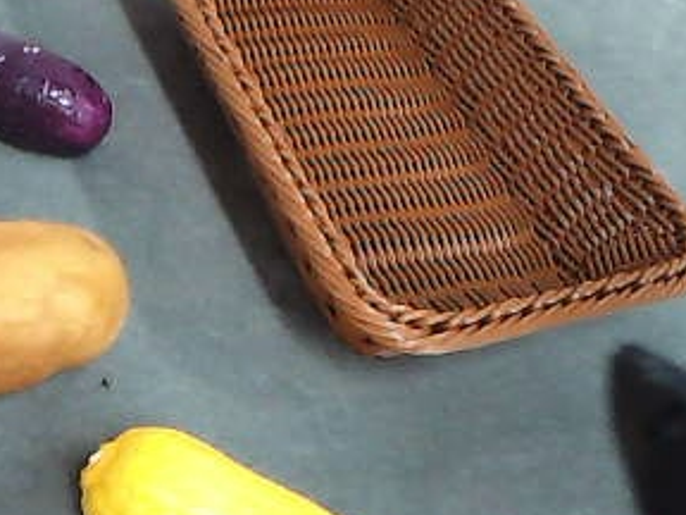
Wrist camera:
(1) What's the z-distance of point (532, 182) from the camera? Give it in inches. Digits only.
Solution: 22.1
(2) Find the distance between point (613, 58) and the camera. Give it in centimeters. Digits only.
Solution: 70.0
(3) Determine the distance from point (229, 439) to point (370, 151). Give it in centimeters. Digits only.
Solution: 18.7
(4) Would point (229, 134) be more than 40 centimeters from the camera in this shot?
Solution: Yes.
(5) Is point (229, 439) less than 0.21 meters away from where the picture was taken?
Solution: No.
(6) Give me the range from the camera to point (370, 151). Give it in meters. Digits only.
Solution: 0.551
